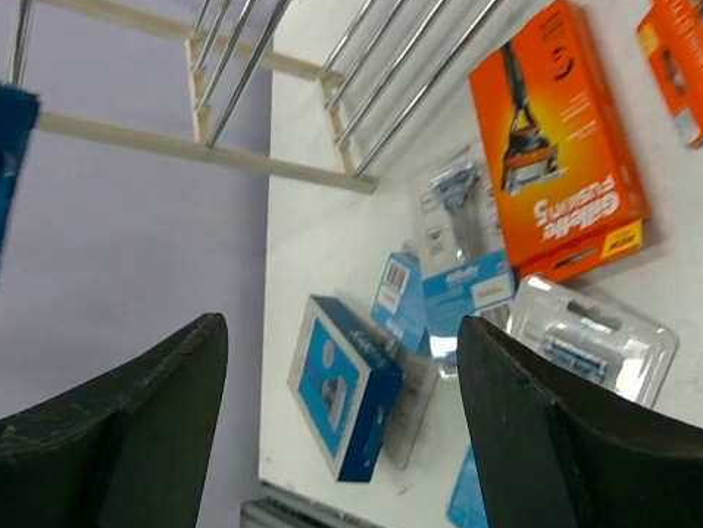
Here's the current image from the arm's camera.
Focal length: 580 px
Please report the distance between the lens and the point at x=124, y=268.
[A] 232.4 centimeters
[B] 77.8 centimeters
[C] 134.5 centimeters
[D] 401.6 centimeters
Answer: B
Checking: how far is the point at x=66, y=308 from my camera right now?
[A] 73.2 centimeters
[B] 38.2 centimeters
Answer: A
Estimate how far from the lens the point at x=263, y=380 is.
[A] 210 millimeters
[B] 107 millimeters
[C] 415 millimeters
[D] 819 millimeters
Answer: D
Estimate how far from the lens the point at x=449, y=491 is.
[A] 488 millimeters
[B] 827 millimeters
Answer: A
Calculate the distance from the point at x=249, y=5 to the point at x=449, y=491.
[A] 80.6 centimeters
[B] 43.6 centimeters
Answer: B
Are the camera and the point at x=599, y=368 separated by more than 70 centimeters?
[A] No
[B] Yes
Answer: A
